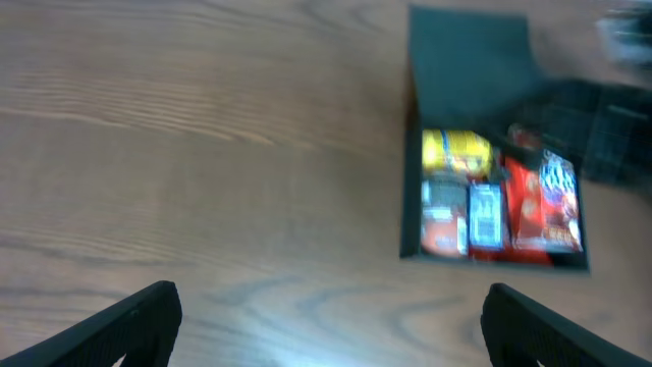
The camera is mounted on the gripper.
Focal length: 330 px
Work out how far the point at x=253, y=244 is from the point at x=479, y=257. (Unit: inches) 11.3 inches.
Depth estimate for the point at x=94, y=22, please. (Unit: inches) 21.3 inches.
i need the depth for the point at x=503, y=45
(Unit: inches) 21.2 inches.
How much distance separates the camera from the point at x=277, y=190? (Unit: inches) 18.4 inches.
